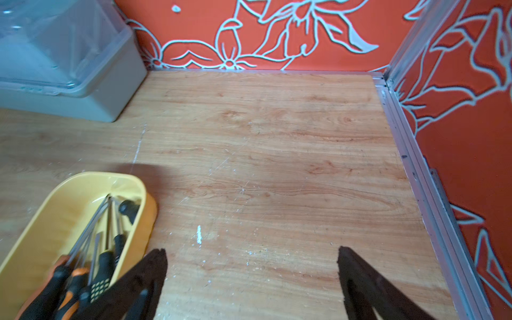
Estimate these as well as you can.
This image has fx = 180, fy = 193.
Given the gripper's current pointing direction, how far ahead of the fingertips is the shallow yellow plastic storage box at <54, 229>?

5.9 inches

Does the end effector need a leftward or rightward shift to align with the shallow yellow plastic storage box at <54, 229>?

left

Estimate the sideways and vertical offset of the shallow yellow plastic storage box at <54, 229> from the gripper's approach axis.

12.9 inches to the left / 5.7 inches down

